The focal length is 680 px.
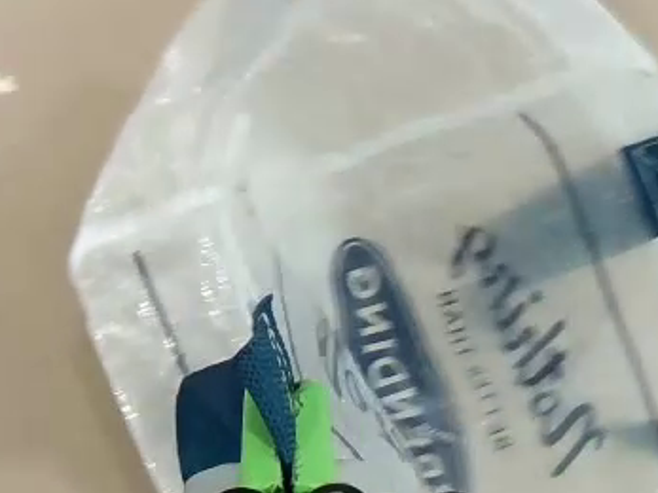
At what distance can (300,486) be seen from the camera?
0.395 feet

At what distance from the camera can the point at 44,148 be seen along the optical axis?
1.215 feet

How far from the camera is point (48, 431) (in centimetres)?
34.7

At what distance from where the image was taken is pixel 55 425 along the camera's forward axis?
350 millimetres

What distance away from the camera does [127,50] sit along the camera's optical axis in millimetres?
401

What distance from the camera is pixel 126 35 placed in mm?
402

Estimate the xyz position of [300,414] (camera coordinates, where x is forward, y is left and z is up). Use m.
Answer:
(0.140, 0.006, -0.035)

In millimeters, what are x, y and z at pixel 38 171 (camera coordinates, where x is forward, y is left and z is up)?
(367, 166, 44)

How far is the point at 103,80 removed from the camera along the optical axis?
1.284ft

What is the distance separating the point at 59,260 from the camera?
1.199ft

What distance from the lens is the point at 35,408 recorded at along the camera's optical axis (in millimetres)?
346
